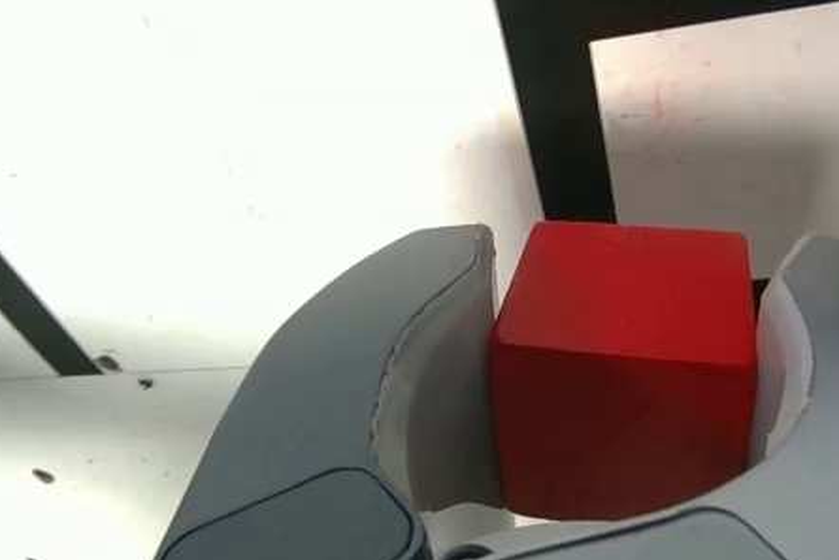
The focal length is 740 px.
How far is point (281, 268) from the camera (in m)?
0.21
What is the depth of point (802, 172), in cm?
16.8
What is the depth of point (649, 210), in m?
0.18
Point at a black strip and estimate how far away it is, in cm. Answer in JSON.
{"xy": [6, 295], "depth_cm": 23.9}
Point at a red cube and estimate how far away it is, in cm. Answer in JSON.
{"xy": [623, 338], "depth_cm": 10.6}
